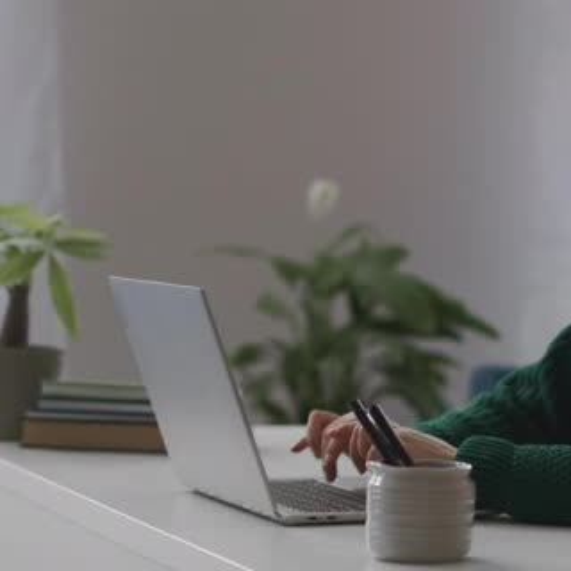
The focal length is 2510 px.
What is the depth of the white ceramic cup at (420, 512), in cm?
248.2
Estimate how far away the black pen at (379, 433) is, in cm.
255.9
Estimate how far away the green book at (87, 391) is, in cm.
351.3
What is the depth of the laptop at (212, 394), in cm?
286.3
